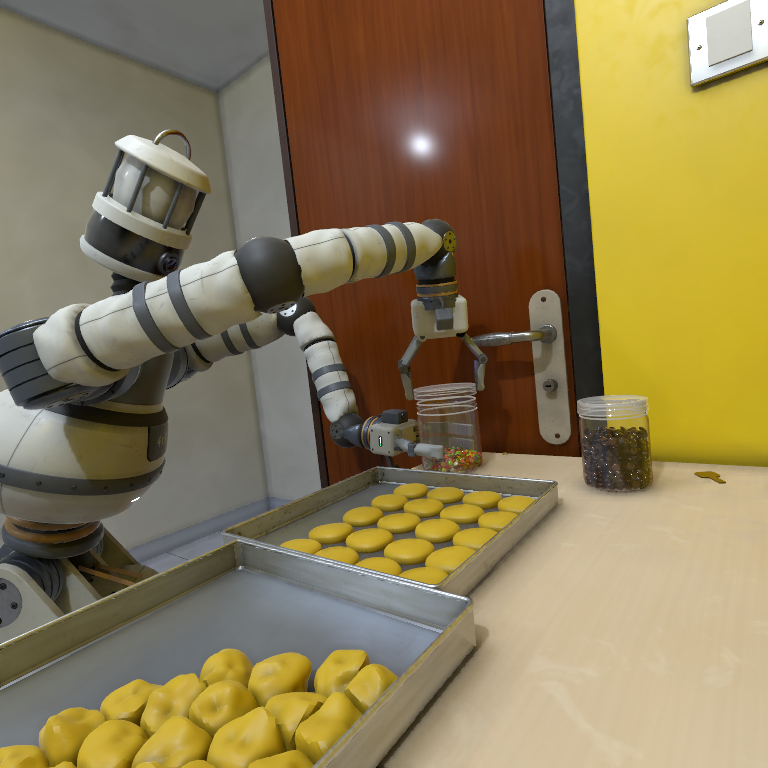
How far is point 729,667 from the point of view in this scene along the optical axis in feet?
0.91

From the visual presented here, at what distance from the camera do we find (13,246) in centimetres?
211.8

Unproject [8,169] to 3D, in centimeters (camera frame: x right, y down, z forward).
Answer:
(-166.3, -95.0, 211.5)

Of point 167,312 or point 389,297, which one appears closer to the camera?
point 167,312

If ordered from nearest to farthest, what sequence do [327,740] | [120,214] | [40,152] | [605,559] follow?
[327,740]
[605,559]
[120,214]
[40,152]

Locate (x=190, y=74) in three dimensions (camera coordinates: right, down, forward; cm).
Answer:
(-111.2, -177.9, 274.5)

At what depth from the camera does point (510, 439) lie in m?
0.88

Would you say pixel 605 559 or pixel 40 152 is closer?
pixel 605 559

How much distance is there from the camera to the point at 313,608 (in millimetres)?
386

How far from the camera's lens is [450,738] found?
9.77 inches

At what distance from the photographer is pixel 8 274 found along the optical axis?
2100 mm

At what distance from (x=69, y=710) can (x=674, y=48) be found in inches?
36.03

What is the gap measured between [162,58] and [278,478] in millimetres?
2463

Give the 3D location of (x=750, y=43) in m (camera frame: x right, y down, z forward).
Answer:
(0.440, -0.409, 0.574)

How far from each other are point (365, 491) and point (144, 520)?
226.0 centimetres

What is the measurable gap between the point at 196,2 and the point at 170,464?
227.1 cm

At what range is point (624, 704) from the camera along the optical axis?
25.8 cm

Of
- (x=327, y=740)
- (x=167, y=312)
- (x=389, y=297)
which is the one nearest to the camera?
(x=327, y=740)

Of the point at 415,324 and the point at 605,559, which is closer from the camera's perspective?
the point at 605,559

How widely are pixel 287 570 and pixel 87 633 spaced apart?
0.518 ft

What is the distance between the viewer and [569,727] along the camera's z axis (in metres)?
0.25

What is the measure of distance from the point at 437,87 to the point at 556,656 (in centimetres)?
92.6

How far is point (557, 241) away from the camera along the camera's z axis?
30.89 inches
